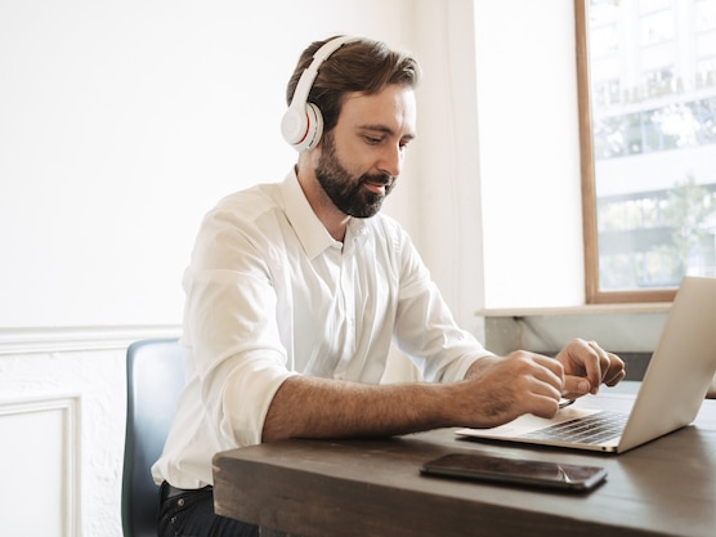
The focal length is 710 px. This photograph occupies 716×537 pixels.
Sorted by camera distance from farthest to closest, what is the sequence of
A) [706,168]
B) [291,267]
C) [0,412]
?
1. [706,168]
2. [0,412]
3. [291,267]

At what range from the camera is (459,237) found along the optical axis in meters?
2.77

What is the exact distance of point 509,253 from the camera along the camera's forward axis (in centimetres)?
278

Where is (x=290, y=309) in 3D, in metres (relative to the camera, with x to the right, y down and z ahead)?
(-0.12, 0.07, 1.28)

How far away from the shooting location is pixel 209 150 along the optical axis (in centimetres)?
211

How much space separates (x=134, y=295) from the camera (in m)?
1.88

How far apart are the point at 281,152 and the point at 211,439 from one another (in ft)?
4.40

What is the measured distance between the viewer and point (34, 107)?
1.70 meters

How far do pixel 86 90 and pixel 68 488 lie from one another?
99 cm

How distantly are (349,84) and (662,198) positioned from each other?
1.84 m

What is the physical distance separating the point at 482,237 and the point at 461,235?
0.34 feet

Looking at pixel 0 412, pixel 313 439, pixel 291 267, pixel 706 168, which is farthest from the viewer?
pixel 706 168

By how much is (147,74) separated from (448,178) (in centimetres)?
127

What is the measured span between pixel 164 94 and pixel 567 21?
1848 millimetres

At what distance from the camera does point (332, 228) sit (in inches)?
56.6

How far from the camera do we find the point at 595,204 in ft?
9.80

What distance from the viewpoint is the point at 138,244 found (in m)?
1.89

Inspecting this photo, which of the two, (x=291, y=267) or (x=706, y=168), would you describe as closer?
(x=291, y=267)

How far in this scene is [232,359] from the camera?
40.2 inches

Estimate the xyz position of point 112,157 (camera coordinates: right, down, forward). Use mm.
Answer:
(-638, -288, 1847)

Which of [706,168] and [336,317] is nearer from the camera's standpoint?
[336,317]

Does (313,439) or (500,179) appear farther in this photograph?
(500,179)

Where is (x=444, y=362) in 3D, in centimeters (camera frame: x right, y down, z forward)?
(18, 20, 150)
